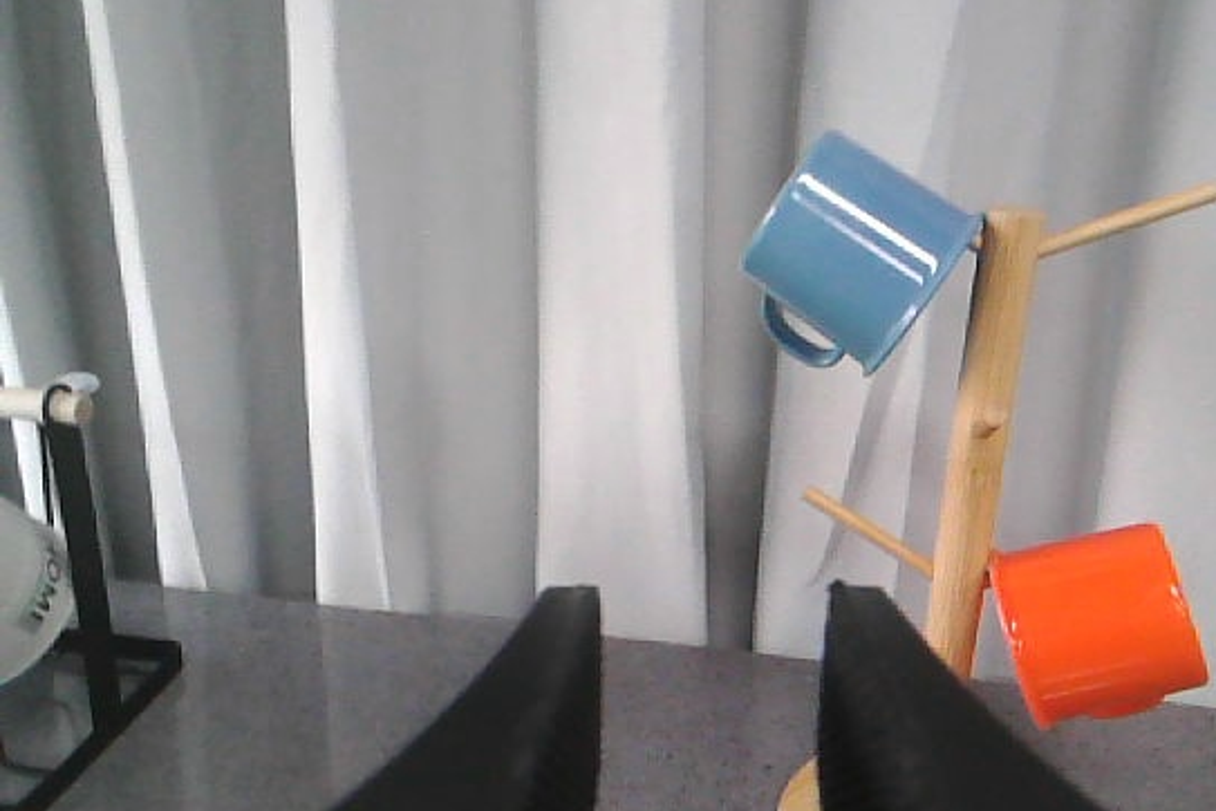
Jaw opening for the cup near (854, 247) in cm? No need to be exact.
7

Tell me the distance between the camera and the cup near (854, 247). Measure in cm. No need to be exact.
40

